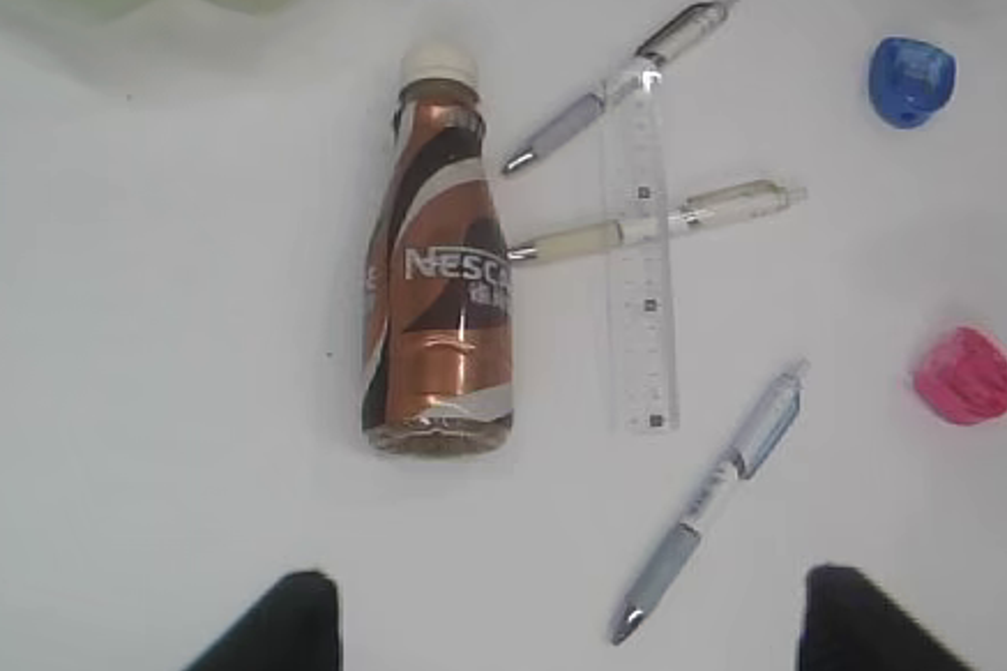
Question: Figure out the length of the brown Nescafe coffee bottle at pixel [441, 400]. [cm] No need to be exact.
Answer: About 16 centimetres.

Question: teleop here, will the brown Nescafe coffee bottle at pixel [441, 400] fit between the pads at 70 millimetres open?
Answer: Yep.

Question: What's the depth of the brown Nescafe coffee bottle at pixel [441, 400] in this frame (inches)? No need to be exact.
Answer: About 16 inches.

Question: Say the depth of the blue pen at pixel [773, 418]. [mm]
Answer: About 481 millimetres.

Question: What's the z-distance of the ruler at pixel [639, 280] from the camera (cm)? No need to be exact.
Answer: About 49 centimetres.

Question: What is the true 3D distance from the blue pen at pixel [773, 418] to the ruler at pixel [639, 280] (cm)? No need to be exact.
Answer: About 8 centimetres.

